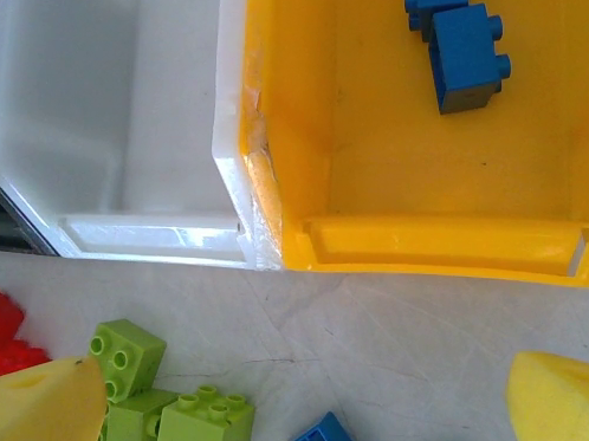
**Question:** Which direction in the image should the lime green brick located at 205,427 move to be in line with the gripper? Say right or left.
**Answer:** right

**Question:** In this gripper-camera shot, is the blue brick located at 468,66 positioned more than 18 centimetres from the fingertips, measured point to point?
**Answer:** no

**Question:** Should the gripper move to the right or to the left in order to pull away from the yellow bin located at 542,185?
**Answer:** left

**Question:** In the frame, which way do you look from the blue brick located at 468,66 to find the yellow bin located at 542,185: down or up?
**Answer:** down

